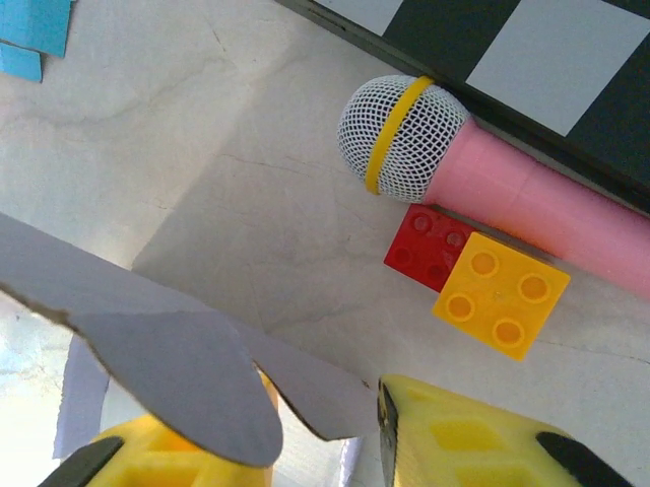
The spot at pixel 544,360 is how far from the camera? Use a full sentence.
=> The spot at pixel 544,360 appears at a camera distance of 6.8 inches.
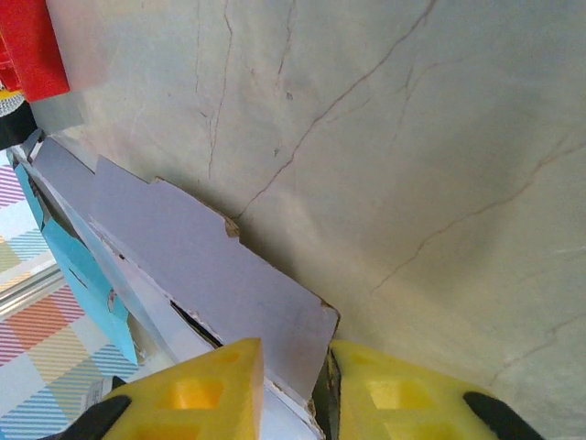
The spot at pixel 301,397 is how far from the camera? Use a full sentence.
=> The spot at pixel 301,397 appears at a camera distance of 3.9 inches.
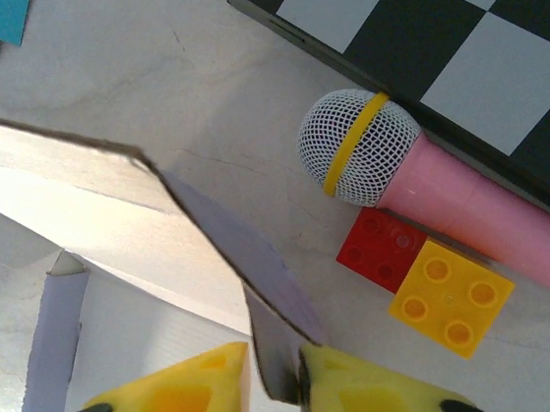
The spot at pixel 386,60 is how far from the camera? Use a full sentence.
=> The spot at pixel 386,60 appears at a camera distance of 6.4 inches.
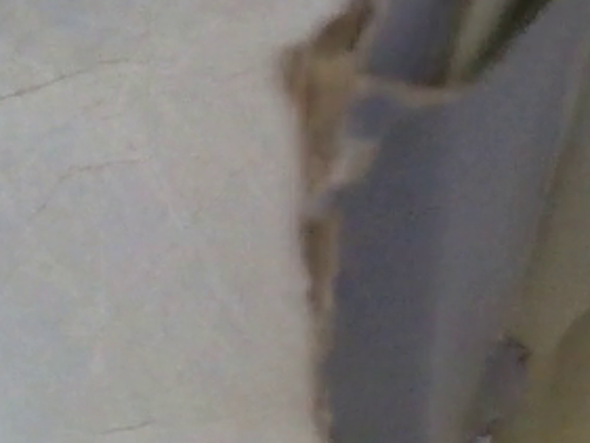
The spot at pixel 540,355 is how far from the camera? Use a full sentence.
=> The spot at pixel 540,355 appears at a camera distance of 4.7 inches.
